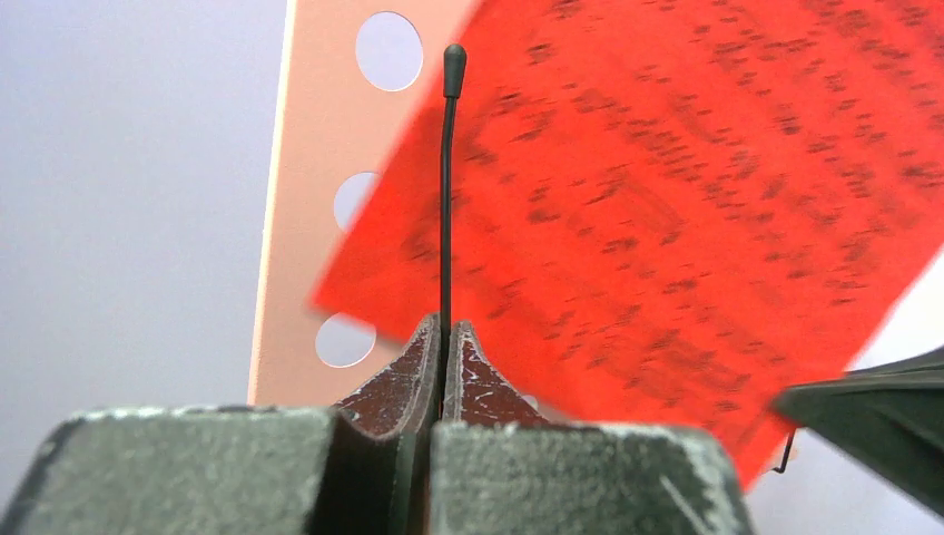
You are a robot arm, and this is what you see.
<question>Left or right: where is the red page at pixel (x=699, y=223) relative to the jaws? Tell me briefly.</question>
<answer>Right, as far as I can tell.</answer>
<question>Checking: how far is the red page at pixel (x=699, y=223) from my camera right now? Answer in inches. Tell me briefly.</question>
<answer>7.2 inches.</answer>
